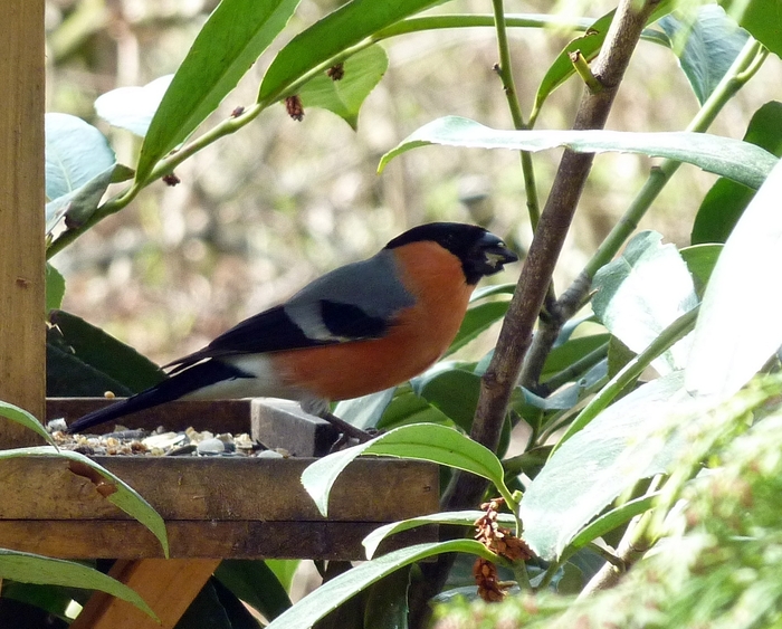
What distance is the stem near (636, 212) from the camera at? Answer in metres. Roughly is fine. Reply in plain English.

It's about 0.46 m away.

